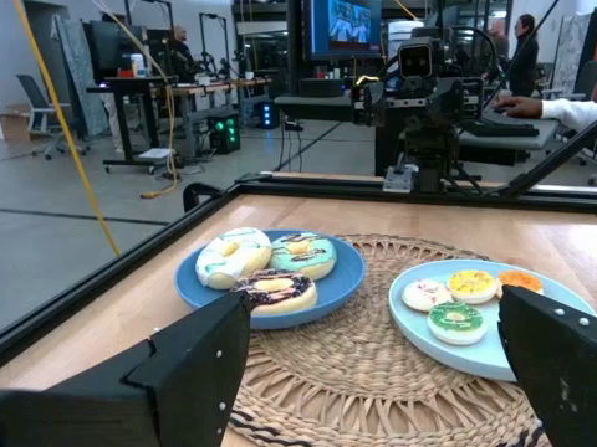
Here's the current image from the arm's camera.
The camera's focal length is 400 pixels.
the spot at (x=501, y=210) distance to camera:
65.5 cm
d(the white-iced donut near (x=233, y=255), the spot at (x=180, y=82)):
389.2 cm
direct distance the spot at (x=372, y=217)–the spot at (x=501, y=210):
22.5 cm
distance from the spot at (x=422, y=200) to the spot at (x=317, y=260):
33.6 cm
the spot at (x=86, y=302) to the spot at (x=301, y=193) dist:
41.7 cm
